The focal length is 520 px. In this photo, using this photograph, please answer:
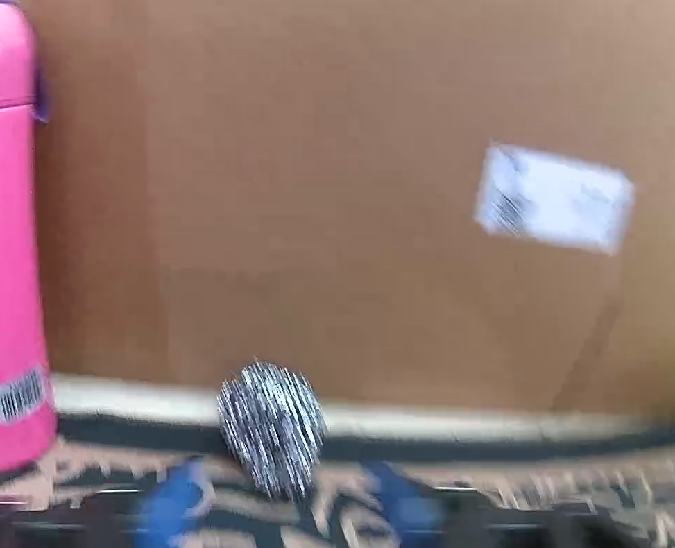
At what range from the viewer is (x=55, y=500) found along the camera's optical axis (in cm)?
18.8

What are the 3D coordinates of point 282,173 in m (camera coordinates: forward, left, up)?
(0.229, 0.024, 0.045)

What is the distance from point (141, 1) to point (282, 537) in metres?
0.237

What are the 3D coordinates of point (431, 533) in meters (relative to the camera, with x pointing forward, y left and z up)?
(0.085, -0.018, -0.046)

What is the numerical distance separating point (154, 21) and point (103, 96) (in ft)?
0.133

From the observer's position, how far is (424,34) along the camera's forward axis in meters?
0.206

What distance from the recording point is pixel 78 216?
0.227 m

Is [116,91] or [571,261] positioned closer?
[116,91]

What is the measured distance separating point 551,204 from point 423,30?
0.105 metres

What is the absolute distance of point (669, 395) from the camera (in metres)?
0.317

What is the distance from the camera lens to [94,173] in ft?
0.719

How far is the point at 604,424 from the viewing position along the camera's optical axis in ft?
1.043

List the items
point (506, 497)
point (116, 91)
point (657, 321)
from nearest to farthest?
point (116, 91) < point (506, 497) < point (657, 321)

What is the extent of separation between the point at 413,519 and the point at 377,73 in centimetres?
18.0

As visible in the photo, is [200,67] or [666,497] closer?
[200,67]

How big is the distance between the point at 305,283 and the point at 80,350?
5.10 inches

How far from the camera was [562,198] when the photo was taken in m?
0.244

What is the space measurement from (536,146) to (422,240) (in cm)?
7.3

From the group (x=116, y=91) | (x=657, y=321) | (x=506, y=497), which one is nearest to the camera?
(x=116, y=91)

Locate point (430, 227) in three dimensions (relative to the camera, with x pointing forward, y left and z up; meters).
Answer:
(0.246, -0.044, 0.023)

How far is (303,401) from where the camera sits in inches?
8.85

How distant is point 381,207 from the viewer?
0.786 feet

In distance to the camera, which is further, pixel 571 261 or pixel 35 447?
pixel 571 261
